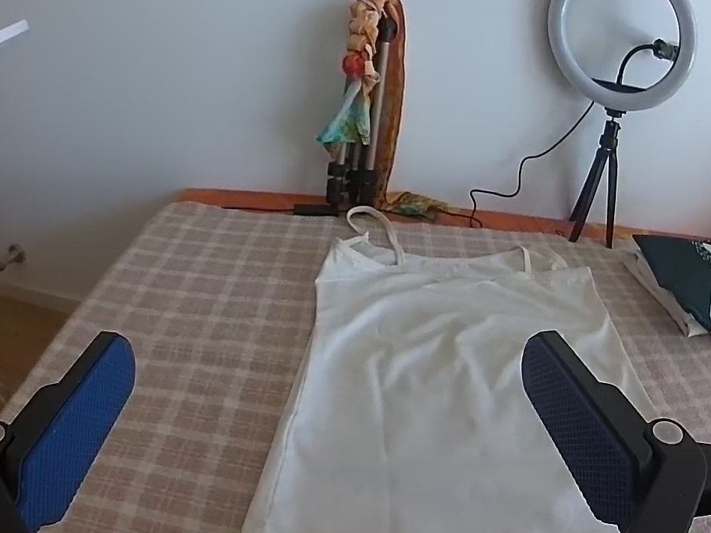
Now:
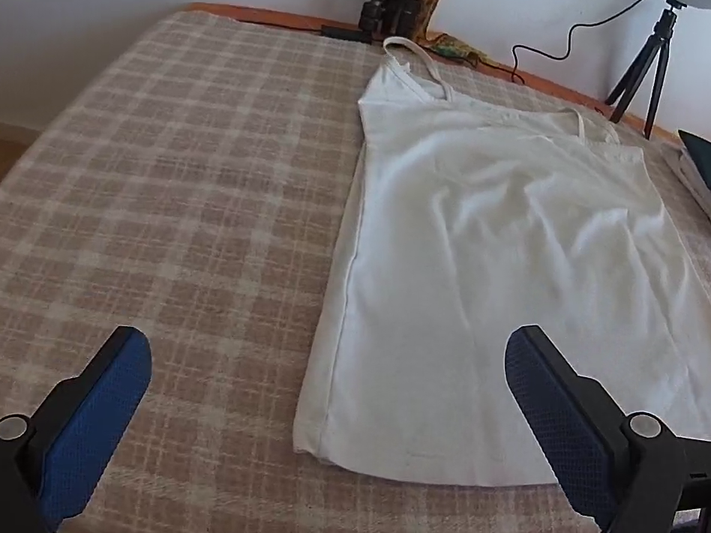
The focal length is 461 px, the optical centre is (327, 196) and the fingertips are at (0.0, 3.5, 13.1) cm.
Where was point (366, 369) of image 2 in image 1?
[299, 493]
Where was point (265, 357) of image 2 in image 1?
[229, 487]
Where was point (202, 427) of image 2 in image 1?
[184, 531]
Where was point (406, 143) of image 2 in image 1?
[352, 314]
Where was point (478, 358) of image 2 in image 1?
[391, 483]
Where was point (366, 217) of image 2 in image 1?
[307, 384]
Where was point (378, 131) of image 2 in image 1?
[329, 307]
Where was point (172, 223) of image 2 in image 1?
[166, 394]
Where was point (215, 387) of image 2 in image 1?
[194, 506]
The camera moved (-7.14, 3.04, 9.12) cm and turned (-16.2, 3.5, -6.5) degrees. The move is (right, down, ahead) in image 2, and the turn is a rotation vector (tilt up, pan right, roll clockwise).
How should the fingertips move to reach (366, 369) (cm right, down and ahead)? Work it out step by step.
Same point in image 1: (299, 493)
Lens distortion: too large to triangulate
Depth by eye ≈ 20.6 cm
Right of the camera ≈ 1.8 cm
Down from the camera ≈ 8.2 cm
Offset = (right, down, depth) - fingertips = (1.8, 8.2, 20.6) - (0.0, 3.5, 13.1) = (1.8, 4.7, 7.5) cm
Is that point where the fingertips would close? no
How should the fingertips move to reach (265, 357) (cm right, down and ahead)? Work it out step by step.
Same point in image 1: (229, 487)
Lens distortion: too large to triangulate
Depth by eye ≈ 20.7 cm
Right of the camera ≈ -2.9 cm
Down from the camera ≈ 7.6 cm
Offset = (right, down, depth) - fingertips = (-2.9, 7.6, 20.7) - (0.0, 3.5, 13.1) = (-2.9, 4.1, 7.6) cm
Is that point where the fingertips would close? no
